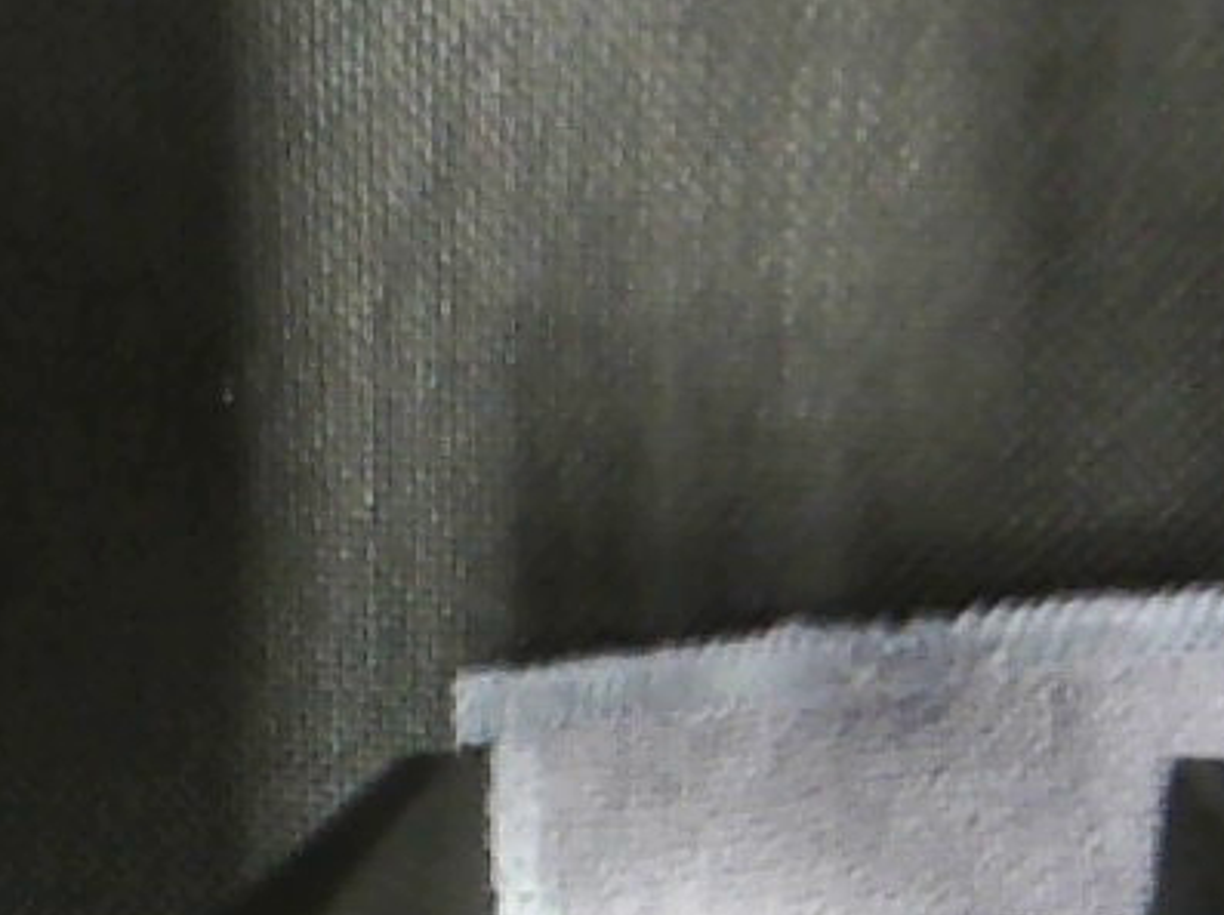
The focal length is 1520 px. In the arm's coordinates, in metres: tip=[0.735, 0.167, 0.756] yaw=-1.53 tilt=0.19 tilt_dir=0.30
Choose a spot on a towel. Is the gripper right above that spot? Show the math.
Towel: pixel (830, 873)
Going straight down, the gripper lands at: (828, 744)
Gap right in the picture ≈ 0.000 m
Gap up in the picture ≈ -0.013 m
Picture right, in the arm's axes = (cos(yaw), sin(yaw)) = (cos(-1.53), sin(-1.53)) = (0.041, -0.999)
Picture up, in the arm's axes = (-sin(yaw), cos(yaw)) = (0.999, 0.041)
Move = gap right × picture right + gap up × picture up = 0.000 × (0.041, -0.999) + (-0.013) × (0.999, 0.041) = (-0.013, -0.001) m
Target = tip + move = (0.735, 0.167) + (-0.013, -0.001) = (0.722, 0.166) m
Length of the move = √((-0.013)² + (-0.001)²) = 0.013 m
Lined up (within 0.02 m)? 0.013 < 0.02, so yes
